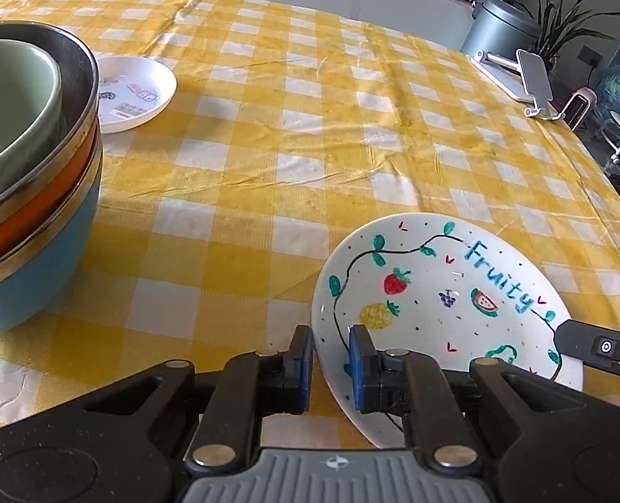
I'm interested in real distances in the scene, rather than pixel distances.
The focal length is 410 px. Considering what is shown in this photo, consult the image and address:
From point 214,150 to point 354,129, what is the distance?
109 mm

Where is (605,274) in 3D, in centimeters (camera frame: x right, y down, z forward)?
(23.5, 2.0, 26.7)

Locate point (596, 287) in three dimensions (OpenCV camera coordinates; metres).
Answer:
(0.214, 0.029, 0.255)

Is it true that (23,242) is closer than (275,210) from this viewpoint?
Yes

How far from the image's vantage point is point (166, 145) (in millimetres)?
236

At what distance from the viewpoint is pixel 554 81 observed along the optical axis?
1729 millimetres

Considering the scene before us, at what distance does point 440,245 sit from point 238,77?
0.693 feet

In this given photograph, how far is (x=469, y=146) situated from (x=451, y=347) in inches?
8.48

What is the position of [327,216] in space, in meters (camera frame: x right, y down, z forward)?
(0.010, -0.020, 0.231)

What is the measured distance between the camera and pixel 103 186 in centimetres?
20.3

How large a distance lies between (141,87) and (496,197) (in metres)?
0.277

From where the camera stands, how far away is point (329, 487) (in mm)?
54

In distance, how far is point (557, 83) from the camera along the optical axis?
1.732 m

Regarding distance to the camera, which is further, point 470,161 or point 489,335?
point 470,161

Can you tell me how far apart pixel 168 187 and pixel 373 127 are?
166 millimetres

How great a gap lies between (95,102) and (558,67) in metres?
2.272

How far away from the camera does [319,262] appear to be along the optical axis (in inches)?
8.22

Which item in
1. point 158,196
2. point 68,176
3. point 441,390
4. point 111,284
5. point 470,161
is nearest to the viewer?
point 441,390

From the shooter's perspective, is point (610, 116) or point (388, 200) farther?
point (610, 116)

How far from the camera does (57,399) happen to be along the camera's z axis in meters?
0.132

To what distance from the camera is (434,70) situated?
42.4 cm

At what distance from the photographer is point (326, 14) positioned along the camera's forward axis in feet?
1.513

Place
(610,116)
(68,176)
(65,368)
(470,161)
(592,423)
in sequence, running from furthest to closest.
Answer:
(610,116) → (470,161) → (65,368) → (68,176) → (592,423)
